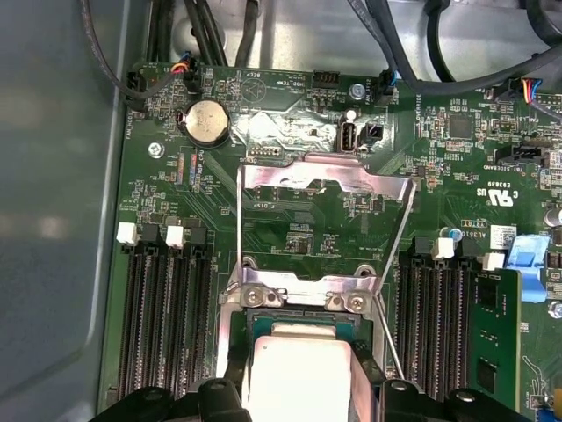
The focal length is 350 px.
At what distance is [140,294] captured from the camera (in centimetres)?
15.7

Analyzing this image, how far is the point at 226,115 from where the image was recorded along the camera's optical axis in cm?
16.1

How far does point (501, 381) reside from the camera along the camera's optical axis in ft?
0.444

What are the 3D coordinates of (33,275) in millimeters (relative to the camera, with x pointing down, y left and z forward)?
(20, 80, 112)

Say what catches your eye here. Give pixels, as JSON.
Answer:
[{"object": "cpu cover", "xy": [327, 178]}]

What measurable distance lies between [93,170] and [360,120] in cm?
12.3

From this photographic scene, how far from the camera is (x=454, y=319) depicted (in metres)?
0.158

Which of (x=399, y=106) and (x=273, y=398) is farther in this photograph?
(x=399, y=106)

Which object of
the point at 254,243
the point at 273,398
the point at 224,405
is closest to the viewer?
the point at 224,405

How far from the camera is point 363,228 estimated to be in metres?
0.164

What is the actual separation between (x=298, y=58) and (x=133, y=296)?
145 mm

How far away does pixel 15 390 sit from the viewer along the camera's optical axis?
108mm

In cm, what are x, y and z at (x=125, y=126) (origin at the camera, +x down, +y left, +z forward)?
(-4.2, 7.4, 16.6)

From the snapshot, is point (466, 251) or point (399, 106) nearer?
point (466, 251)

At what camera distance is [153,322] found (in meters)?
0.157

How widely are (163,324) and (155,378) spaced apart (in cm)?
2.4

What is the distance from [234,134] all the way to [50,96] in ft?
0.249

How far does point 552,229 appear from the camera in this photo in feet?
0.545
